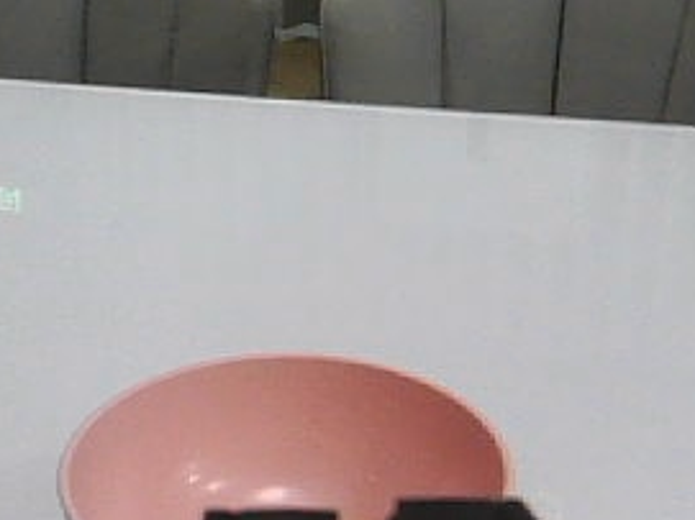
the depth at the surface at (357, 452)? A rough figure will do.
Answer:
The camera is 43 cm from the surface at (357, 452).
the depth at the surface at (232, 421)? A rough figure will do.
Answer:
The camera is 45 cm from the surface at (232, 421).
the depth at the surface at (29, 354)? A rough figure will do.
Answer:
The camera is 56 cm from the surface at (29, 354).
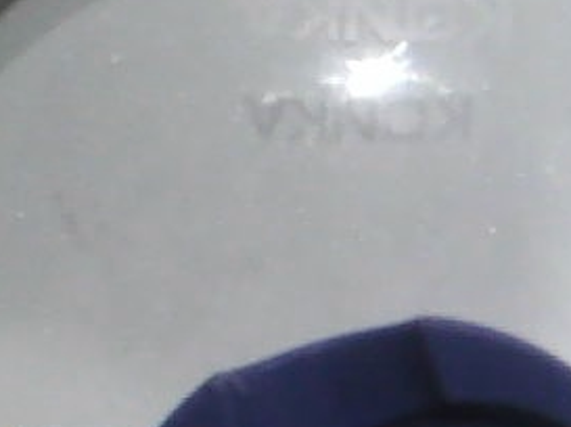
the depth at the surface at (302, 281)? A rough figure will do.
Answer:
The camera is 16 cm from the surface at (302, 281).
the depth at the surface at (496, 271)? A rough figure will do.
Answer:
The camera is 16 cm from the surface at (496, 271).
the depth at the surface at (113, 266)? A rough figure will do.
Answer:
The camera is 16 cm from the surface at (113, 266).
